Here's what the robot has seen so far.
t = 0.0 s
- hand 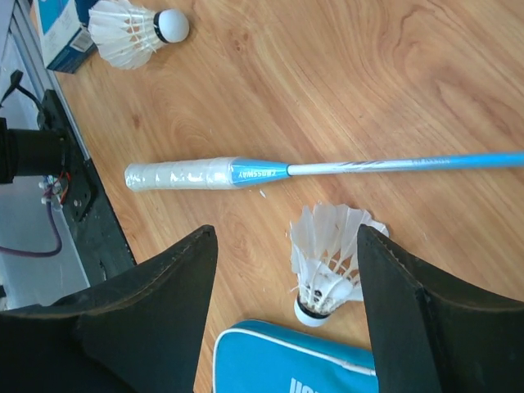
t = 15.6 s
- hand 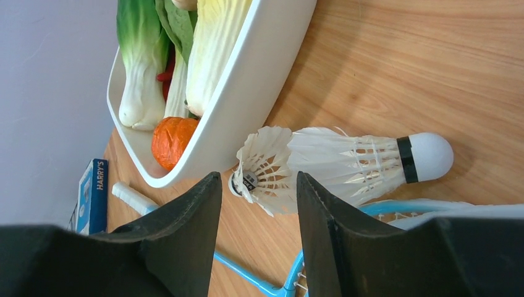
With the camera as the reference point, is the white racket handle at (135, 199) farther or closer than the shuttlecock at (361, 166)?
farther
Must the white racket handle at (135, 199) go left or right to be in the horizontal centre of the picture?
right
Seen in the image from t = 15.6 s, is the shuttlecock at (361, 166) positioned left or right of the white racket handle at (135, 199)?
right
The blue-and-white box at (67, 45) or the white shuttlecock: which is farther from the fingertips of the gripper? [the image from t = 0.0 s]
the blue-and-white box
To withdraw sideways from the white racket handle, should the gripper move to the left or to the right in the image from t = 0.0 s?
right
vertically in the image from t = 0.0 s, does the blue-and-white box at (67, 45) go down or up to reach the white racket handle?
down
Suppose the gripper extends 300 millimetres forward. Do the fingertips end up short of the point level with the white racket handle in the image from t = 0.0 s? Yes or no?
no
